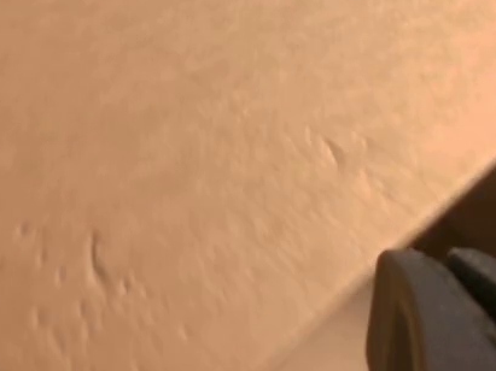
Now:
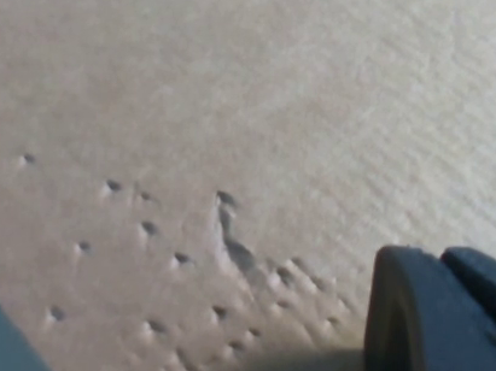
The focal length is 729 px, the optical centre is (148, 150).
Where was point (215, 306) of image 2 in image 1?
[84, 299]
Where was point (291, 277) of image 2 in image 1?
[135, 283]
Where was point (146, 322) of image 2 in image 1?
[39, 308]
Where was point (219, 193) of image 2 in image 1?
[95, 231]
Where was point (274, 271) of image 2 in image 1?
[124, 279]
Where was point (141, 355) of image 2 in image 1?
[33, 328]
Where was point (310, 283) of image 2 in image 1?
[147, 286]
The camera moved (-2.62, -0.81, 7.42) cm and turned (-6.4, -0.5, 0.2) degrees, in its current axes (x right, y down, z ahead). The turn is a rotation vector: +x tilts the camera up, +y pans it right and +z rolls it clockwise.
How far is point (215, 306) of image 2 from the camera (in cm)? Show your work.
Match in image 1: (84, 299)
Lens distortion: small
Without the rotation = (84, 299) rotated by (6.4, 0.5, -0.2) degrees = (92, 216)
Disparity in x = 92 - 215 = -123 px
Pixels from centre = 92 - 148 = -56 px
Depth = (focal length · move right - pixels from centre · move ahead) / disparity = (729 · (-2.62) - (-56) · 7.42) / (-123) = (-1909.98 - (-415.52)) / (-123) = -1494.46 / (-123) = 12.2 cm
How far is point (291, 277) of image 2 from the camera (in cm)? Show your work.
Match in image 1: (135, 283)
Lens distortion: small
Without the rotation = (135, 283) rotated by (6.4, 0.5, -0.2) degrees = (142, 200)
Disparity in x = 142 - 291 = -149 px
Pixels from centre = 142 - 148 = -6 px
Depth = (focal length · move right - pixels from centre · move ahead) / disparity = (729 · (-2.62) - (-6) · 7.42) / (-149) = (-1909.98 - (-44.52)) / (-149) = -1865.46 / (-149) = 12.5 cm
